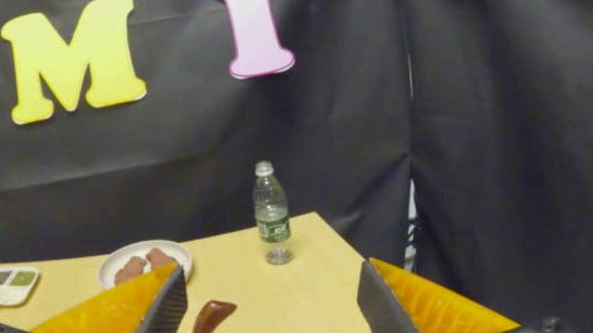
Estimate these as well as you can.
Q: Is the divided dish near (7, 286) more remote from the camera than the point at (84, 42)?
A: no
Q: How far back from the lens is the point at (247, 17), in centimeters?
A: 80.1 cm
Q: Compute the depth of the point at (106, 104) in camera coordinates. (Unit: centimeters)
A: 73.3 cm
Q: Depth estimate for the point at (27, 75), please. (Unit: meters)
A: 0.636 m
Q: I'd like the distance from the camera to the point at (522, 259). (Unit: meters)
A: 0.749 m
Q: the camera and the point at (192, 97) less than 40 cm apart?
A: no
